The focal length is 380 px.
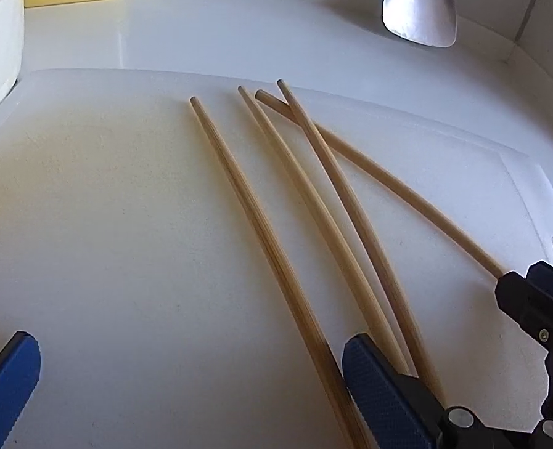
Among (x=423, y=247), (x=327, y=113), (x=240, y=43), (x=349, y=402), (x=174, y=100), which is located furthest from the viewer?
(x=240, y=43)

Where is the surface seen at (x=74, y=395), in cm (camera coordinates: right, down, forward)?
(-6.0, 5.4, 9.6)

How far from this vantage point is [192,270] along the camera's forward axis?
5.24 inches

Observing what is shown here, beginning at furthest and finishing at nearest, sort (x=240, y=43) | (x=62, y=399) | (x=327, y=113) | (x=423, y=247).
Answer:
(x=240, y=43), (x=327, y=113), (x=423, y=247), (x=62, y=399)

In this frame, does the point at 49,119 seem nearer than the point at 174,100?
Yes

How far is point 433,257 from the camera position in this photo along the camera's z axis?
164mm

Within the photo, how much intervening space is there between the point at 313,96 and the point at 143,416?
19.8cm

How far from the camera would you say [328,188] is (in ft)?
0.574

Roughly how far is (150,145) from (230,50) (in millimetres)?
138

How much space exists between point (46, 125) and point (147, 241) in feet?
0.315

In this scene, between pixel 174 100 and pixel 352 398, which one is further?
pixel 174 100

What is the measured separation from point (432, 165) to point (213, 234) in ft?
0.457

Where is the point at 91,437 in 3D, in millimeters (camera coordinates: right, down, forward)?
(-52, 64, 89)

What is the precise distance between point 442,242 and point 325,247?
0.064 m

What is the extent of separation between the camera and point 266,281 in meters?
0.137

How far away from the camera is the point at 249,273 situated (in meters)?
0.138

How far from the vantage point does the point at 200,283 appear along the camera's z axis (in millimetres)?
131

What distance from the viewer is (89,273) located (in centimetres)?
12.2

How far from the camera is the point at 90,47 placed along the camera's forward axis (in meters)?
0.242

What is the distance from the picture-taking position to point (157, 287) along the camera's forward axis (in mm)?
126

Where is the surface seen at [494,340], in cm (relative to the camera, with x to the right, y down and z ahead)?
(10.0, 4.9, 14.3)

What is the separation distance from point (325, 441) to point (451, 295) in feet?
0.280

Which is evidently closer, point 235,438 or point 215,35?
point 235,438
